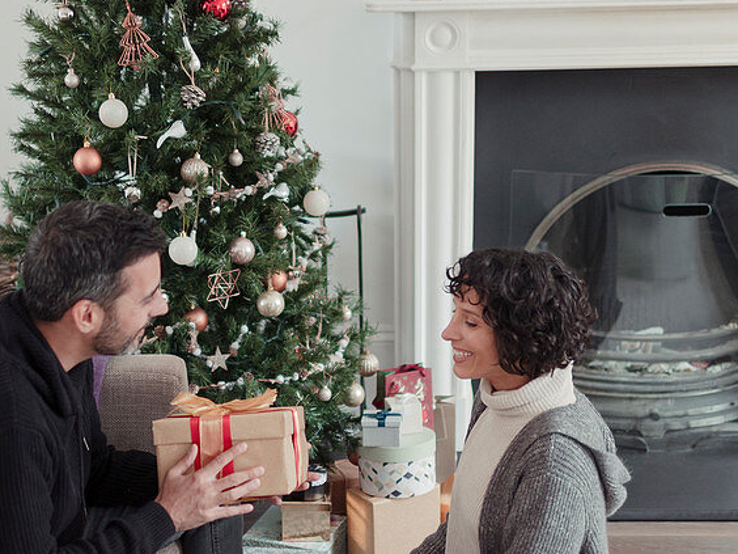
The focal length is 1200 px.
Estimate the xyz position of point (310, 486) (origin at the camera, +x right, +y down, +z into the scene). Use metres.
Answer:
(-0.14, 0.49, 2.76)

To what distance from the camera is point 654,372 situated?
3.38m

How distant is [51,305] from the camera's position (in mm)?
1722

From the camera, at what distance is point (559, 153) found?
3.26 meters

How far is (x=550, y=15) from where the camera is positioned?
3035mm

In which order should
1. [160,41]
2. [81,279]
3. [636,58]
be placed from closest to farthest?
[81,279], [160,41], [636,58]

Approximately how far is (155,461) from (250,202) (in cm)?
74

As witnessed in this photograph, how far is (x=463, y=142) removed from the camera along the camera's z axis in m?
3.13

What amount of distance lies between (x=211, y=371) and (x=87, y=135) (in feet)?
1.99

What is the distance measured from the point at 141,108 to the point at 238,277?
418mm

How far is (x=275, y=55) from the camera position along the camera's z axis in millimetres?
3206

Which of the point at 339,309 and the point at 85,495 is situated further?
the point at 339,309

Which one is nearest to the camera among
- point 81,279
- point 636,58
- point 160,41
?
point 81,279

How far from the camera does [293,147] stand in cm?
270

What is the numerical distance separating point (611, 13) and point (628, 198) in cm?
51

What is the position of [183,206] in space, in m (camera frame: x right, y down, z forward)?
(-0.39, -0.15, 2.52)

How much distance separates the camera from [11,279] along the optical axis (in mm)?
3019

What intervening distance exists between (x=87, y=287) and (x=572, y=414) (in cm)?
80

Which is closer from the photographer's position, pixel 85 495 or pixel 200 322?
pixel 85 495

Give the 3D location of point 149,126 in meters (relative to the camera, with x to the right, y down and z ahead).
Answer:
(-0.46, -0.31, 2.49)

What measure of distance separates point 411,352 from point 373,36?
846mm

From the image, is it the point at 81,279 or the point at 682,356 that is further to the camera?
the point at 682,356

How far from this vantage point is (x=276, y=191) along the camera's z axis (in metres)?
2.81
